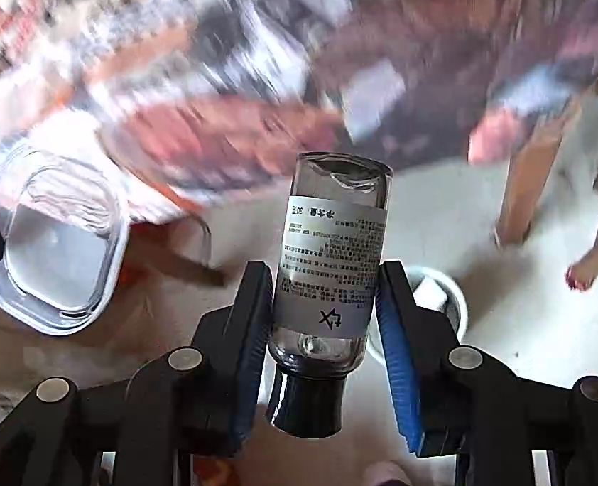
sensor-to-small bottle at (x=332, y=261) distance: 10.9 cm.
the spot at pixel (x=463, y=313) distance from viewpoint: 67.8 cm.
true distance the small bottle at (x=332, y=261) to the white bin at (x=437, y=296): 67.3 cm.
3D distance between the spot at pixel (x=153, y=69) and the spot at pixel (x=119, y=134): 6.2 cm.
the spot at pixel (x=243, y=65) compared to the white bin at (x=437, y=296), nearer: The spot at pixel (x=243, y=65).
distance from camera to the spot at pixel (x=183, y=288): 105.3 cm.
